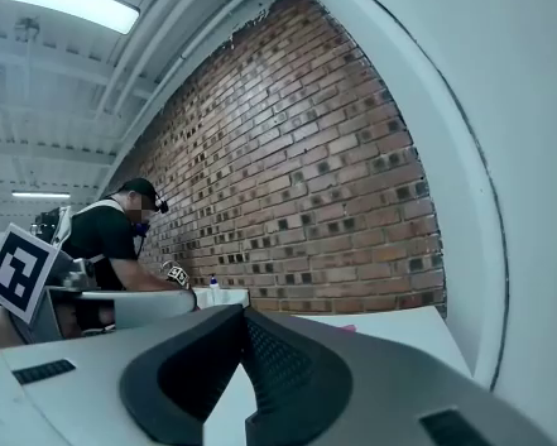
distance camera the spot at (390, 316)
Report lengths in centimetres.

55.1

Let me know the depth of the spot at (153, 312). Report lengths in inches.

5.2

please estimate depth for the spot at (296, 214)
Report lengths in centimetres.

81.3

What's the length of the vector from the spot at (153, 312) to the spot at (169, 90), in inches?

75.1

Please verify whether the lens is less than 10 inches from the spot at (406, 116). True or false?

false

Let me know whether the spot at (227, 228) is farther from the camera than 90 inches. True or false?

false

